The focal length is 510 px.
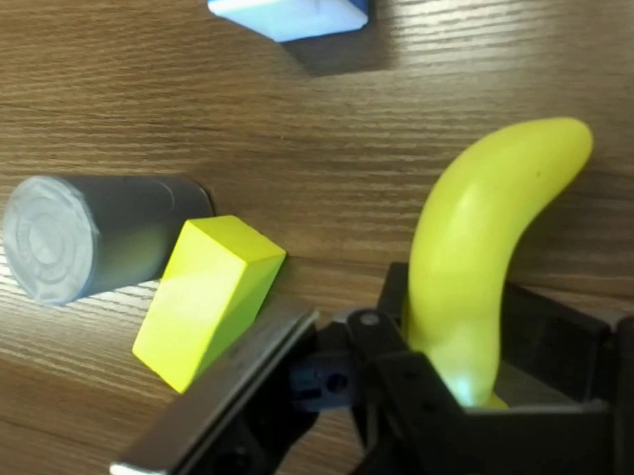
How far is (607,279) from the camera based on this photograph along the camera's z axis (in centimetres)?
15.9

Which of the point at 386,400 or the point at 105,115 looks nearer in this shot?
the point at 386,400

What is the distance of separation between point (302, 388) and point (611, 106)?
0.419ft

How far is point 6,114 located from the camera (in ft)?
0.942

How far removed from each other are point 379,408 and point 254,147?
5.91 inches

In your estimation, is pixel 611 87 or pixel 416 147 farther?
pixel 416 147

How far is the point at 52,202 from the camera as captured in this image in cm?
17.5

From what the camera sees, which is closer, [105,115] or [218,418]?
[218,418]

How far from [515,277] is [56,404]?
0.814 ft

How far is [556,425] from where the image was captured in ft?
0.297

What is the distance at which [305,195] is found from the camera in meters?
0.208

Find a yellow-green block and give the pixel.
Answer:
(204, 297)

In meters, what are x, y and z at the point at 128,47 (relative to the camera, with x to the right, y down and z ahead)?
(-0.086, -0.087, 0.244)

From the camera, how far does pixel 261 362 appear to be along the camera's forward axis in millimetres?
111

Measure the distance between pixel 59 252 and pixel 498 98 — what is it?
155 mm

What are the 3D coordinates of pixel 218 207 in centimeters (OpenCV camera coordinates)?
(-4.2, -1.3, 22.7)

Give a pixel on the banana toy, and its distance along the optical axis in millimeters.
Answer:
[483,256], 135 millimeters

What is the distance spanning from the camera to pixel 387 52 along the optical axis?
18.7 centimetres

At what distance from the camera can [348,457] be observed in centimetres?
10.2
